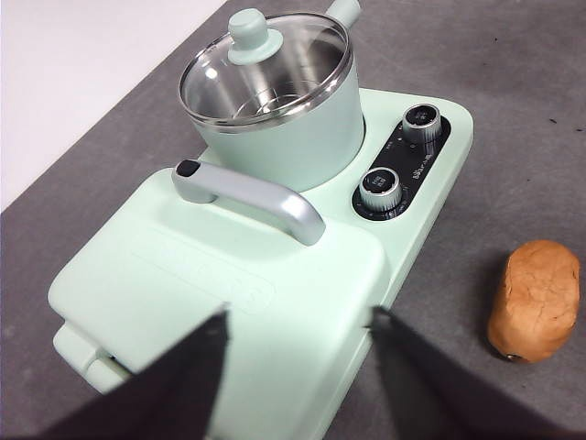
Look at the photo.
Query: If this shot were printed on clear film and looked at from the back, would the mint-green griddle appear on the left or right of the lid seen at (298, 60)?
Result: Right.
Query: If the left and right halves of the photo were swapped, would the mint-green griddle end up in the right half?
Result: Yes.
